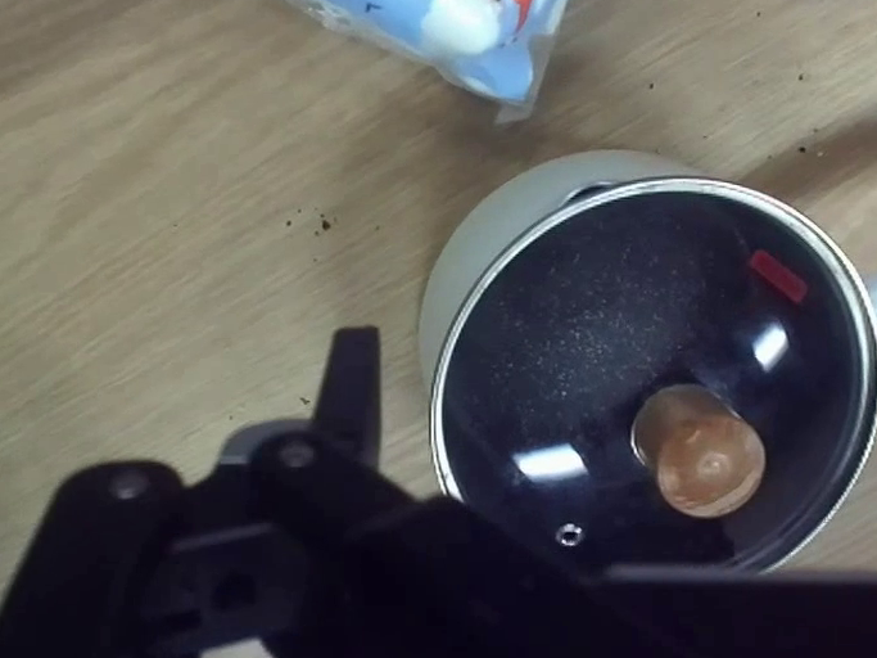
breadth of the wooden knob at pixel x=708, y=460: 3.4 centimetres
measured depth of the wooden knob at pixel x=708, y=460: 29.1 centimetres
